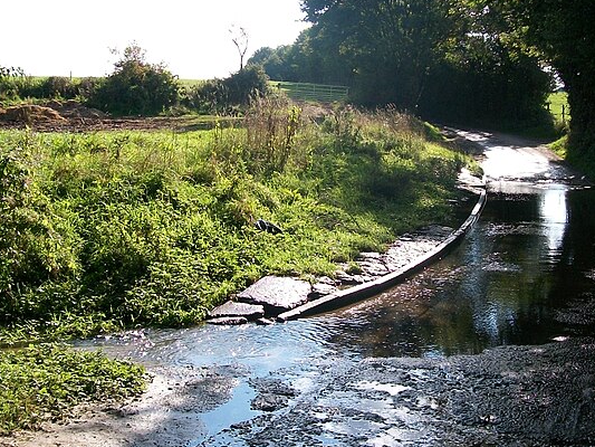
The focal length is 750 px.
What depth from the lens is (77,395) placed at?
21.6ft

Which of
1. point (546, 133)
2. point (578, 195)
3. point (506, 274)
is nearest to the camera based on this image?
point (506, 274)

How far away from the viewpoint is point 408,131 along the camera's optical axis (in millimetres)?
28499

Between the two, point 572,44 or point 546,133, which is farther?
point 546,133

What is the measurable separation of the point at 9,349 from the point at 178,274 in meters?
2.54

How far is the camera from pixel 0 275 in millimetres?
9327

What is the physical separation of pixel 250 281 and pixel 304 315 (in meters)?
1.22

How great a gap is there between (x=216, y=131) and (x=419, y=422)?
12.2 metres

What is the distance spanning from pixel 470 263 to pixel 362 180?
5.54 metres

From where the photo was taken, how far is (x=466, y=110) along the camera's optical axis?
55709mm

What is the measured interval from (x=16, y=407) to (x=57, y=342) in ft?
7.24

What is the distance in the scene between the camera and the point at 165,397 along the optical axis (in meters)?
6.73

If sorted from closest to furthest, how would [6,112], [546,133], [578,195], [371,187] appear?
[371,187] < [578,195] < [6,112] < [546,133]

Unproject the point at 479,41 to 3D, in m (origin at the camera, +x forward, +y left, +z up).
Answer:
(52.84, -12.94, 12.90)

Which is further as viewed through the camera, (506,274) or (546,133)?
(546,133)

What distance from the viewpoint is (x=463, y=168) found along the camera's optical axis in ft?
91.3

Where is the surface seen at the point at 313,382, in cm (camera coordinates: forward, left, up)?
(715, -15, -149)

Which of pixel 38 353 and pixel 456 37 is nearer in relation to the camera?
pixel 38 353

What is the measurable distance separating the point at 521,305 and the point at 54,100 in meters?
30.7

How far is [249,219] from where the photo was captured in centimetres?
1273

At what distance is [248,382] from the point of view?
717 cm

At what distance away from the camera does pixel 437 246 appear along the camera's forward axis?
13.9 m

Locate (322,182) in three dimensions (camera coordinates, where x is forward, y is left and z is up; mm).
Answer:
(17015, -557, 924)
